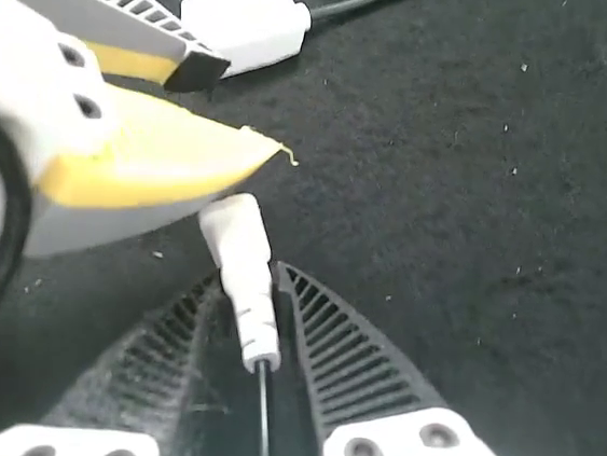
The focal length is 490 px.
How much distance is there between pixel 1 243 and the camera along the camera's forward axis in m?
0.07

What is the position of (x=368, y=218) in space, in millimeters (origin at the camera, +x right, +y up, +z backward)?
(26, 4, -198)

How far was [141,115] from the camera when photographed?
0.276ft

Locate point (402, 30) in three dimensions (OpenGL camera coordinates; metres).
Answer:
(0.049, 0.098, -0.242)

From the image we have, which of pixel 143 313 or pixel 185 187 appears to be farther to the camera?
pixel 143 313

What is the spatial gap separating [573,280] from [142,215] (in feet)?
0.59

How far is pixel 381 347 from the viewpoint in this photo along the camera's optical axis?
97 mm

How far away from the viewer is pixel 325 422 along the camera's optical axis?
0.08m

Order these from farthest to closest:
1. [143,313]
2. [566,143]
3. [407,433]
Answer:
[566,143], [143,313], [407,433]

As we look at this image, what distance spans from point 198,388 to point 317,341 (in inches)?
0.97

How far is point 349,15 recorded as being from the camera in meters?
0.24

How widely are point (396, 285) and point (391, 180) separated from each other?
0.149ft

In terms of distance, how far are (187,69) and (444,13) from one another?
0.564ft

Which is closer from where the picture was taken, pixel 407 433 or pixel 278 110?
pixel 407 433

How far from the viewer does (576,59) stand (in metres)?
0.25

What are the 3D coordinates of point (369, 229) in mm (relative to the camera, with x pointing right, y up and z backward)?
(26, 0, -196)

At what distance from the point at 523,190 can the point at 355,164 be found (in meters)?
0.07

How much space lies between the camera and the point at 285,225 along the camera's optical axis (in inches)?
7.56

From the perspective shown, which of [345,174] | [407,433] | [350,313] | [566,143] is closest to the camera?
[407,433]

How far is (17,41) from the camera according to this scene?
0.208 feet

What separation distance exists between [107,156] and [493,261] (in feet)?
0.54

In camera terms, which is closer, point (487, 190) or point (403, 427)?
point (403, 427)

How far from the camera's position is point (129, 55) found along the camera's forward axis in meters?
0.12
